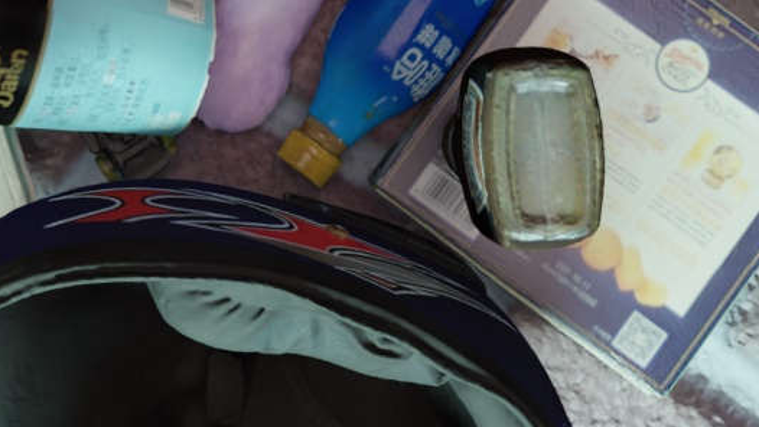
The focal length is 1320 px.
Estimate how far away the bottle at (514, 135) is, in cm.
56.8
